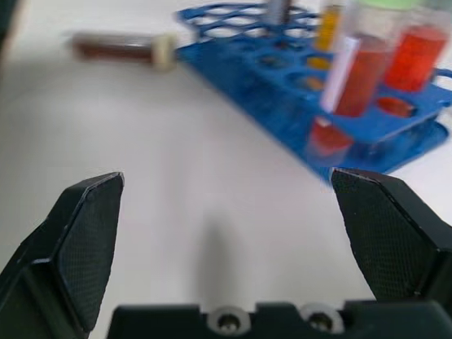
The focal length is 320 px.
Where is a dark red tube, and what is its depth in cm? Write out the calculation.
Location: (117, 45)
Edges: (73, 50), (175, 52)
Apparent size = sqrt((175 - 73)^2 + (52 - 50)^2) = 102 px
True size ≈ 10.3 cm
Distance = focal length * true size / apparent size = 320 * 10.3 / 102 = 32.3 cm
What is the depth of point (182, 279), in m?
0.161
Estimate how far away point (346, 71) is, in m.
0.185
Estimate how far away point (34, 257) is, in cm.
5.9
